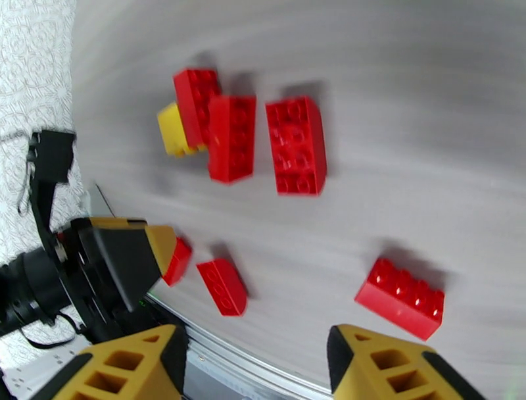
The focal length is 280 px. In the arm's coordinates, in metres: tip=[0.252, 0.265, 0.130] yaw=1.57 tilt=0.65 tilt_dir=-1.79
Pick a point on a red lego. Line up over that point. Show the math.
Red lego: at (402, 299)
Spot straight below the gripper: (366, 226)
Error right in the picture ≈ 0.039 m
Error up in the picture ≈ -0.031 m
Picture right, in the arm's axes = (cos(yaw), sin(yaw)) = (cos(1.57), sin(1.57)) = (0.001, 1.000)
Picture up, in the arm's axes = (-sin(yaw), cos(yaw)) = (-1.000, 0.001)
Move = error right × picture right + error up × picture up = 0.039 × (0.001, 1.000) + (-0.031) × (-1.000, 0.001) = (0.031, 0.039) m
New position = tip + move = (0.252, 0.265) + (0.031, 0.039) = (0.283, 0.304) m
Distance to move = √(0.031² + 0.039²) = 0.050 m
Lined up before moving (within 0.02 m)? 0.050 ≥ 0.02, so no
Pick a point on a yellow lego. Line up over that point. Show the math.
Yellow lego: at (168, 117)
Spot straight below the gripper: (366, 226)
Error right in the picture ≈ -0.161 m
Error up in the picture ≈ 0.071 m
Picture right, in the arm's axes = (cos(yaw), sin(yaw)) = (cos(1.57), sin(1.57)) = (0.001, 1.000)
Picture up, in the arm's axes = (-sin(yaw), cos(yaw)) = (-1.000, 0.001)
Move = error right × picture right + error up × picture up = -0.161 × (0.001, 1.000) + 0.071 × (-1.000, 0.001) = (-0.071, -0.161) m
New position = tip + move = (0.252, 0.265) + (-0.071, -0.161) = (0.181, 0.104) m
Distance to move = √((-0.071)² + (-0.161)²) = 0.176 m
Lined up before moving (within 0.02 m)? 0.176 ≥ 0.02, so no
